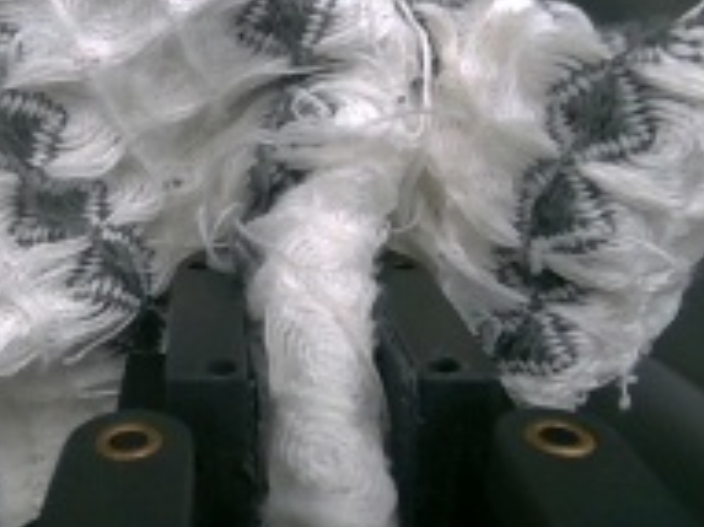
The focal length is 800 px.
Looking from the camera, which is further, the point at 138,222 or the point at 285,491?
the point at 138,222

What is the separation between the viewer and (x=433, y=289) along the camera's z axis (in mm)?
96

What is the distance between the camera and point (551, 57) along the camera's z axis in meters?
0.11

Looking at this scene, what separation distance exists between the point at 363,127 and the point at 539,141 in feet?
0.09

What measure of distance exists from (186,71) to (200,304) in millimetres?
29

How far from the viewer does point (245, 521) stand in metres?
0.08

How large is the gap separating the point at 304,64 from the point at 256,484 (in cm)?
4.9

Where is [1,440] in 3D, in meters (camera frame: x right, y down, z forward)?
(-0.047, 0.024, 0.103)

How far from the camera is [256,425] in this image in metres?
0.08

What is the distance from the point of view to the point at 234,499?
79 millimetres

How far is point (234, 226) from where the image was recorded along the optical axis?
10.0 cm

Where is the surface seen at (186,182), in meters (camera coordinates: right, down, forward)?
(-0.022, -0.011, 0.104)

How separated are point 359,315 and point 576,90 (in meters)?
0.04

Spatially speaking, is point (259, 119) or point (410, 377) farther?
point (259, 119)

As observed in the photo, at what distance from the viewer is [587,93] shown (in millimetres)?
110

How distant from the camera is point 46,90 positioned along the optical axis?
0.10 metres

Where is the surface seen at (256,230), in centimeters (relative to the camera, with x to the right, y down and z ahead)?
(-1.2, -0.4, 9.4)

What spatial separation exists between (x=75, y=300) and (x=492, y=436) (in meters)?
0.05

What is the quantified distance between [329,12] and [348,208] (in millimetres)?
23

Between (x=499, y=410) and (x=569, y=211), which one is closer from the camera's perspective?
(x=499, y=410)

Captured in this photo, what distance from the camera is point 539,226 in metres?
0.11
